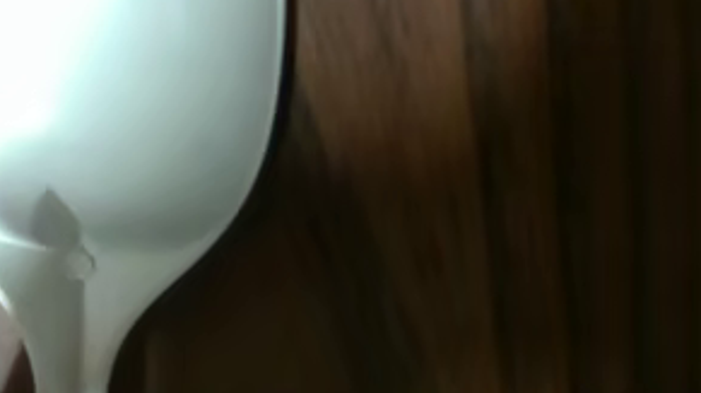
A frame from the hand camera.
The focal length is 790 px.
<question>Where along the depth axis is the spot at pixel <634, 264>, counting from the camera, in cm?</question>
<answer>8.5 cm.</answer>
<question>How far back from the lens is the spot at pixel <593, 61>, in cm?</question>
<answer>7.6 cm.</answer>
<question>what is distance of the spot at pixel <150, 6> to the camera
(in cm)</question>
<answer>6.8 cm.</answer>
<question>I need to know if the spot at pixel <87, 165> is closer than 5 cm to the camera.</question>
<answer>Nope.</answer>
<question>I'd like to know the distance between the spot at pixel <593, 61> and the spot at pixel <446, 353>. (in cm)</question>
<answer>3.5 cm.</answer>
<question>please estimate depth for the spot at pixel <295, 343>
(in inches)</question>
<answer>3.4 in.</answer>
